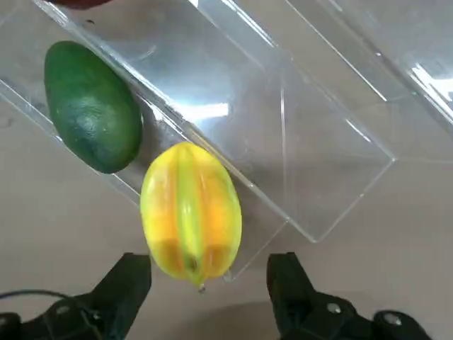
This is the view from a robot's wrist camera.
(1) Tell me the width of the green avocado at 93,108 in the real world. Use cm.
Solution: Close to 5.6 centimeters.
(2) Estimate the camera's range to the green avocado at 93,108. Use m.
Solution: Approximately 0.175 meters.
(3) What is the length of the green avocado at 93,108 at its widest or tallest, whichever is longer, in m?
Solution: Roughly 0.085 meters at its longest.
